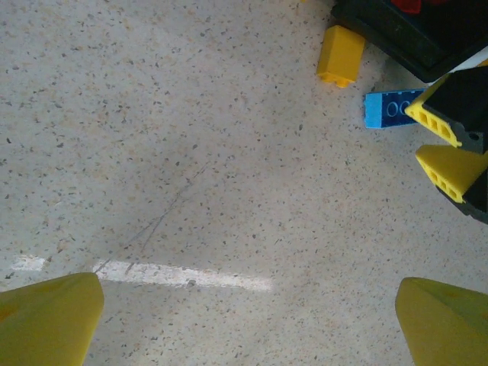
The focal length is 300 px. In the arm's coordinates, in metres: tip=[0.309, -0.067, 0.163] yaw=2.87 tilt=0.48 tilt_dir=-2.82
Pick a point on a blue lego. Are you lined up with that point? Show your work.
Blue lego: at (385, 107)
Spot straight below the gripper: (171, 189)
Gap right in the image ≈ 0.187 m
Gap up in the image ≈ 0.063 m
Image right, in the arm's axes = (cos(yaw), sin(yaw)) = (cos(2.87), sin(2.87)) = (-0.963, 0.268)
Image up, in the arm's axes = (-sin(yaw), cos(yaw)) = (-0.268, -0.963)
Move = gap right × image right + gap up × image up = 0.187 × (-0.963, 0.268) + 0.063 × (-0.268, -0.963) = (-0.197, -0.011) m
Goal = tip + move = (0.309, -0.067) + (-0.197, -0.011) = (0.112, -0.078) m
Distance to move = √((-0.197)² + (-0.011)²) = 0.197 m
Lined up (within 0.02 m)? 0.197 ≥ 0.02, so no
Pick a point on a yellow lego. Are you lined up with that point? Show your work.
Yellow lego: at (343, 46)
Spot straight below the gripper: (171, 189)
Gap right in the image ≈ 0.142 m
Gap up in the image ≈ 0.112 m
Image right, in the arm's axes = (cos(yaw), sin(yaw)) = (cos(2.87), sin(2.87)) = (-0.963, 0.268)
Image up, in the arm's axes = (-sin(yaw), cos(yaw)) = (-0.268, -0.963)
Move = gap right × image right + gap up × image up = 0.142 × (-0.963, 0.268) + 0.112 × (-0.268, -0.963) = (-0.167, -0.070) m
Goal = tip + move = (0.309, -0.067) + (-0.167, -0.070) = (0.142, -0.137) m
Distance to move = √((-0.167)² + (-0.070)²) = 0.181 m
Lined up (within 0.02 m)? 0.181 ≥ 0.02, so no
